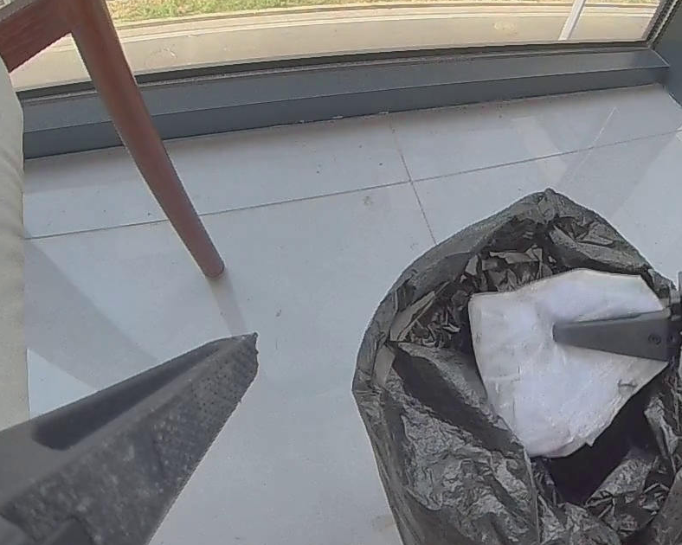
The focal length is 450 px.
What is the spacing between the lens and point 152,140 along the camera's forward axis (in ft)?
1.118

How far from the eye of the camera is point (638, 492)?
22.3 cm

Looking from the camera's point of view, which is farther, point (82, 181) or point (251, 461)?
point (82, 181)

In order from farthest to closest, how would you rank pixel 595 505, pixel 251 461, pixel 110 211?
pixel 110 211 → pixel 251 461 → pixel 595 505

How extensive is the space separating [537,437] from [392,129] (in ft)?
1.788

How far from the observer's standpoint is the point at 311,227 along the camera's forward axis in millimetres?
606

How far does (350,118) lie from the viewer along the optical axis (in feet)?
2.261

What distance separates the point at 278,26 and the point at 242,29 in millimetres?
54

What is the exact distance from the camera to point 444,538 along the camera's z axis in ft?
0.765

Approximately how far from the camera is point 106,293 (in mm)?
556

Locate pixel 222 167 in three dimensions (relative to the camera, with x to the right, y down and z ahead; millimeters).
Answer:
(-172, -142, 644)

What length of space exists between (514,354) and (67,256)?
0.554 metres

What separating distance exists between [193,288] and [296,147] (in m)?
0.251

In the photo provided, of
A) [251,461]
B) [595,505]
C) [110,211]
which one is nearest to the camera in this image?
[595,505]

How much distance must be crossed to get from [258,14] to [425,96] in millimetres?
293

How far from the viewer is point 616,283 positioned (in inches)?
10.01

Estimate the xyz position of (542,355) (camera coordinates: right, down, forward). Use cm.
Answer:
(11.4, 5.4, 25.3)

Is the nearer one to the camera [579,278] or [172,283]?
[579,278]

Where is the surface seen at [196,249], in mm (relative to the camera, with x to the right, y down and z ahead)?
(-156, -20, 501)

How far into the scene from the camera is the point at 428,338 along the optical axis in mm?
290

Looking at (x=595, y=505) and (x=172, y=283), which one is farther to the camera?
(x=172, y=283)

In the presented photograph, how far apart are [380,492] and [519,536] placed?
0.276 metres

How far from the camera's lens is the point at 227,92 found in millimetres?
631
